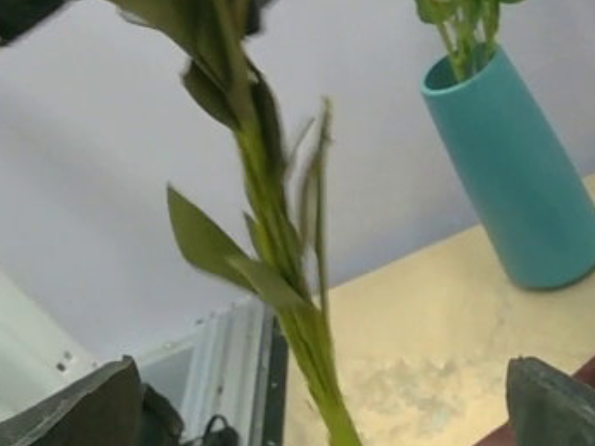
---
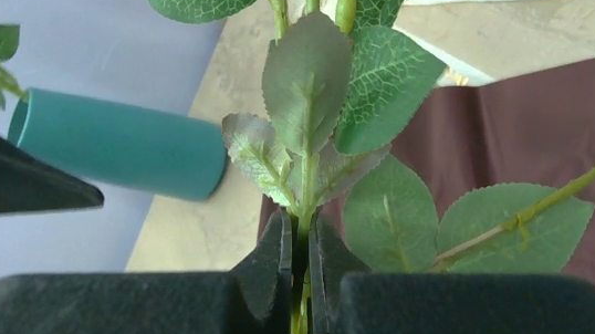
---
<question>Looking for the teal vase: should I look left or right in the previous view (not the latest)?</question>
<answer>right</answer>
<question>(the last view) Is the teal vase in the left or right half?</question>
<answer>left</answer>
